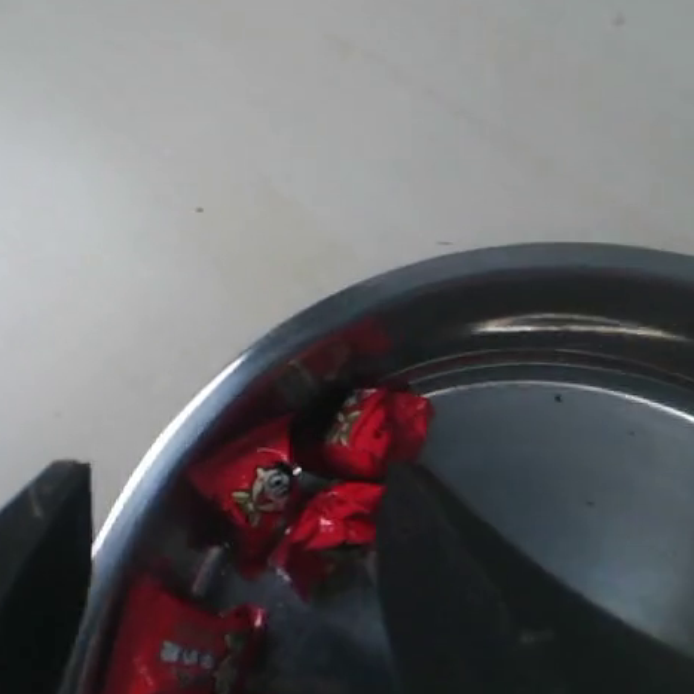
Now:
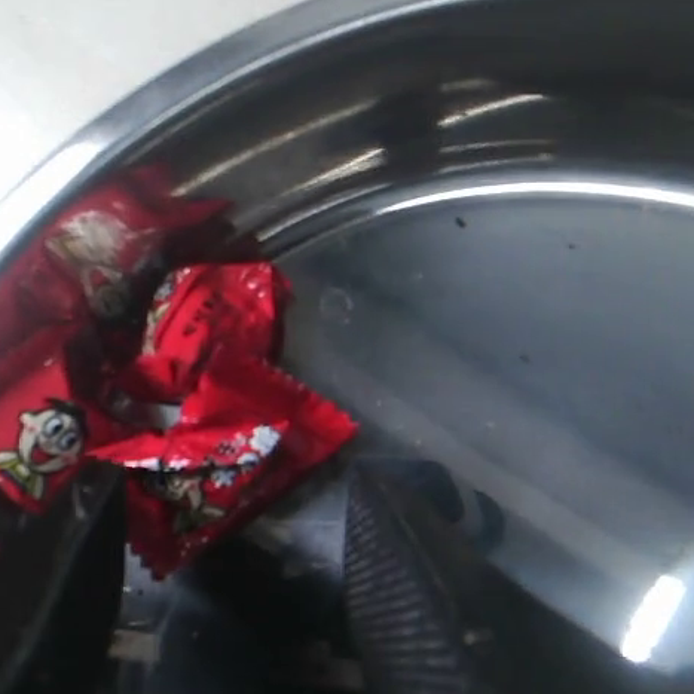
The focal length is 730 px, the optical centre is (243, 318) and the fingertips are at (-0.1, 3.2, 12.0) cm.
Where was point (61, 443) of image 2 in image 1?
[277, 493]
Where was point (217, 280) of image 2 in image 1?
[391, 402]
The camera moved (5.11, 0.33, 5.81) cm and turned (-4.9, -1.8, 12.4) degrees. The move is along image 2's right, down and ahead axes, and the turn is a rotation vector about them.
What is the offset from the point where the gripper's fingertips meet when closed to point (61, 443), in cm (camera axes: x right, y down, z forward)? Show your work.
In image 1: (277, 493)
Lens distortion: small
Corrected for the turn = (277, 493) rotated by (4.9, 1.8, -12.4) degrees = (329, 415)
Disparity in x = 329 - 61 = 268 px
Pixels from centre = 329 - 243 = 86 px
Depth = (focal length × move right - pixels from centre × move ahead) / disparity = (730 × 5.11 - 86 × 5.81) / 268 = (3730.3 - 499.66) / 268 = 3230.64 / 268 = 12.1 cm
Right of the camera = (x - centre x) × depth / focal length = (61 - 243) × 12.1 / 730 = -3.0 cm
Down from the camera = (y - centre y) × depth / focal length = (443 - 318) × 12.1 / 730 = 2.1 cm
Offset = (right, down, depth) - fingertips = (-3.0, 2.1, 12.1) - (-0.1, 3.2, 12.0) = (-2.9, -1.1, 0.1) cm
Between the fingers? maybe
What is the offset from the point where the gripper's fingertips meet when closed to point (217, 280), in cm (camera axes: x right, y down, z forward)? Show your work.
In image 1: (391, 402)
Lens distortion: small
Corrected for the turn = (391, 402) rotated by (4.9, 1.8, -12.4) degrees = (422, 304)
Disparity in x = 422 - 217 = 205 px
Pixels from centre = 422 - 243 = 179 px
Depth = (focal length × move right - pixels from centre × move ahead) / disparity = (730 × 5.11 - 179 × 5.81) / 205 = (3730.3 - 1039.99) / 205 = 2690.31 / 205 = 13.1 cm
Right of the camera = (x - centre x) × depth / focal length = (217 - 243) × 13.1 / 730 = -0.5 cm
Down from the camera = (y - centre y) × depth / focal length = (280 - 318) × 13.1 / 730 = -0.7 cm
Offset = (right, down, depth) - fingertips = (-0.5, -0.7, 13.1) - (-0.1, 3.2, 12.0) = (-0.4, -3.9, 1.1) cm
Between the fingers? no
